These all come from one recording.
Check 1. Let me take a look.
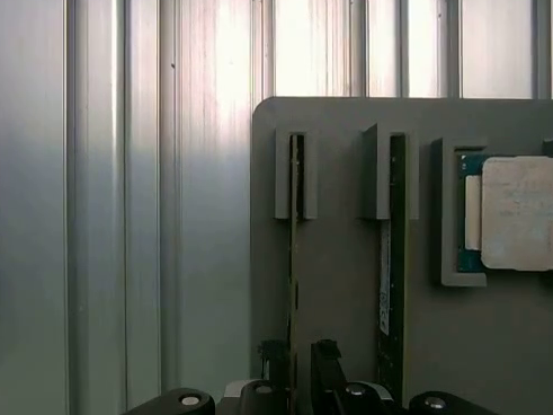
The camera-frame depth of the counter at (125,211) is 7.3 inches.
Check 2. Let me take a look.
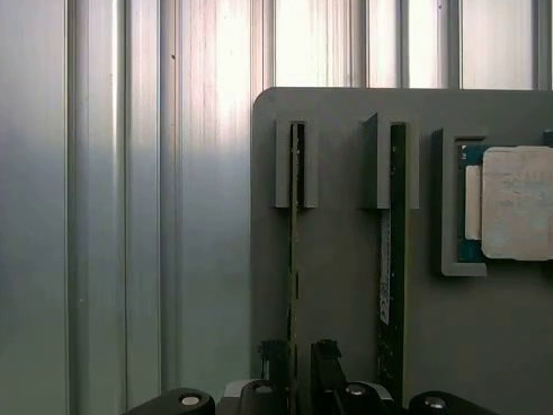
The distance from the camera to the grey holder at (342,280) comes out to 7.1 inches.
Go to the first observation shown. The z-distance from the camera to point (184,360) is 7.3 inches.
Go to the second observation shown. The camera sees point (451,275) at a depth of 6.8 inches.
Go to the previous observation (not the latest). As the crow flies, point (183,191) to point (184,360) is 2.8 inches.
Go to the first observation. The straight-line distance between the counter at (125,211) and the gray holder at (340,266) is 3.7 inches.
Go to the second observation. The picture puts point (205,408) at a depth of 3.9 inches.
